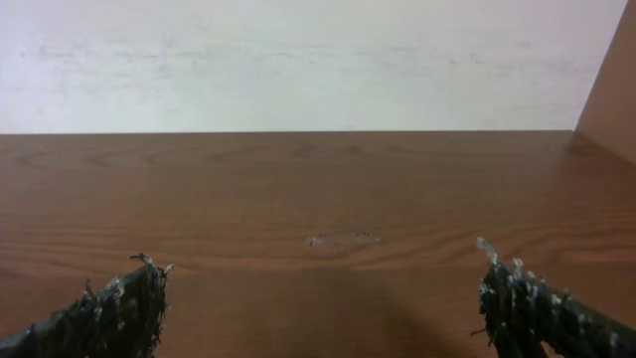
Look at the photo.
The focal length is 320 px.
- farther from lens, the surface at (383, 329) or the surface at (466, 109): the surface at (466, 109)
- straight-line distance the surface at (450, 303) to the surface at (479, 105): 444 mm
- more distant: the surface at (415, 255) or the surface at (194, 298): the surface at (415, 255)
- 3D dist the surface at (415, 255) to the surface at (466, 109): 384 mm
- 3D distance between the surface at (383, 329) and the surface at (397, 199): 197 mm
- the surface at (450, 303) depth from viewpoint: 290 mm
